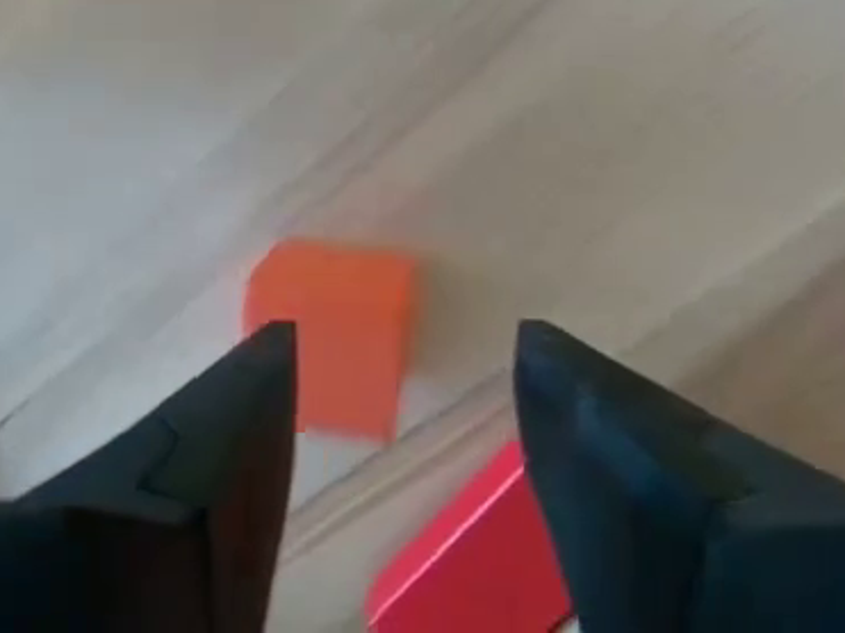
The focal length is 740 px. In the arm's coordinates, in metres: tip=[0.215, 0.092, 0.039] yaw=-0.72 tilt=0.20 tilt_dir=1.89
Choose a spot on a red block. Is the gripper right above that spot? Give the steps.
Red block: pixel (468, 543)
Going straight down, the gripper lands at: (438, 255)
Offset right in the image ≈ 0.008 m
Offset up in the image ≈ -0.067 m
Image right, in the arm's axes = (cos(yaw), sin(yaw)) = (cos(-0.72), sin(-0.72)) = (0.752, -0.659)
Image up, in the arm's axes = (-sin(yaw), cos(yaw)) = (0.659, 0.752)
Move = offset right × image right + offset up × image up = 0.008 × (0.752, -0.659) + (-0.067) × (0.659, 0.752) = (-0.038, -0.056) m
New position = tip + move = (0.215, 0.092) + (-0.038, -0.056) = (0.177, 0.036) m
Length of the move = √((-0.038)² + (-0.056)²) = 0.068 m
Lined up (within 0.02 m)? 0.068 ≥ 0.02, so no
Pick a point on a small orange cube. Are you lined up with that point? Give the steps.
Small orange cube: pixel (331, 338)
Going straight down, the gripper lands at: (438, 255)
Offset right in the image ≈ -0.022 m
Offset up in the image ≈ -0.015 m
Image right, in the arm's axes = (cos(yaw), sin(yaw)) = (cos(-0.72), sin(-0.72)) = (0.752, -0.659)
Image up, in the arm's axes = (-sin(yaw), cos(yaw)) = (0.659, 0.752)
Move = offset right × image right + offset up × image up = -0.022 × (0.752, -0.659) + (-0.015) × (0.659, 0.752) = (-0.026, 0.003) m
New position = tip + move = (0.215, 0.092) + (-0.026, 0.003) = (0.189, 0.095) m
Length of the move = √((-0.026)² + 0.003²) = 0.026 m
Lined up (within 0.02 m)? 0.026 ≥ 0.02, so no
